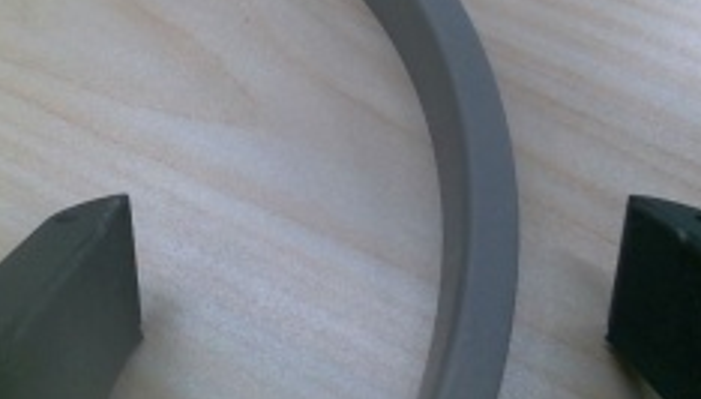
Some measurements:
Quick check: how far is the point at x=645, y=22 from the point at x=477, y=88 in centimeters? 5.2
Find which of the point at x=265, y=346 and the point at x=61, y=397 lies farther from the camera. point at x=265, y=346
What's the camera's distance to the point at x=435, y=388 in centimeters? 8.8
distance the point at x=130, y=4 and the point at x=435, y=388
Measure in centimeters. 10.1
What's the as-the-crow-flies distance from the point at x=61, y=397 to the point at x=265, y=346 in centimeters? 4.0
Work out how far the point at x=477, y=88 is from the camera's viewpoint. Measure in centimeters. 11.1
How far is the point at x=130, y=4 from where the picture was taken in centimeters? 13.6
